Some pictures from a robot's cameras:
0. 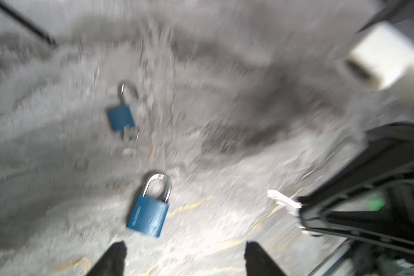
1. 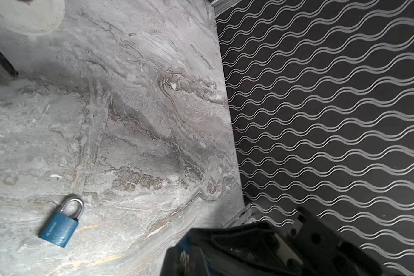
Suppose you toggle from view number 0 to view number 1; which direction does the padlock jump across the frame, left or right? left
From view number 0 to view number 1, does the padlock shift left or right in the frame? left
